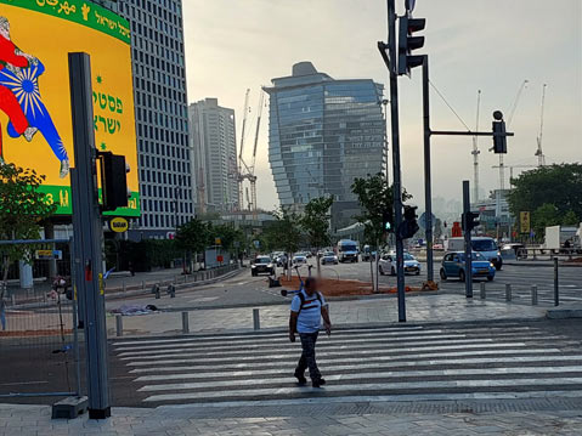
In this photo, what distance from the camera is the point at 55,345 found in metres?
14.0

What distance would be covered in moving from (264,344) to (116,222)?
21.5 ft

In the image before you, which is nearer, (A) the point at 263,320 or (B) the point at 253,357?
(B) the point at 253,357

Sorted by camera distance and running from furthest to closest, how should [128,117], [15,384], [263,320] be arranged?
[128,117], [263,320], [15,384]

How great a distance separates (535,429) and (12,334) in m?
10.2

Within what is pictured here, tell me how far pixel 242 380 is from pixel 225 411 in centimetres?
256

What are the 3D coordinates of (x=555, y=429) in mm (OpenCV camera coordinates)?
(2811, 2243, 7340)

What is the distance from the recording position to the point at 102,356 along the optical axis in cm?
915

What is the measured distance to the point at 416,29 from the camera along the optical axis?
58.4 feet

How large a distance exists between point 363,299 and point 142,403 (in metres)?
18.2

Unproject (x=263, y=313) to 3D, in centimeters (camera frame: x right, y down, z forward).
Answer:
(-92, 329, 2451)

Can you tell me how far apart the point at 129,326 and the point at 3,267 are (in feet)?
37.3

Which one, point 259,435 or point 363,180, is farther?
point 363,180

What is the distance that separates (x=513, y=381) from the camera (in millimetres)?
10393

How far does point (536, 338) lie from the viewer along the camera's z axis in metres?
15.0

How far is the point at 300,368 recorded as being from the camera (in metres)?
11.0

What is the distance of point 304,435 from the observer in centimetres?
776

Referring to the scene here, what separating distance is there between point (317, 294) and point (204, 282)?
44535 millimetres

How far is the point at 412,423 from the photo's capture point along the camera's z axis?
314 inches

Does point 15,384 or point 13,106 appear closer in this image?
point 15,384

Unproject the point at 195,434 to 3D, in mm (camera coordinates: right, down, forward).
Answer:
(-1075, 2452, 8124)

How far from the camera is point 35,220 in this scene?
2894 centimetres

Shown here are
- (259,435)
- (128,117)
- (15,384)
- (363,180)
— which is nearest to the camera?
(259,435)
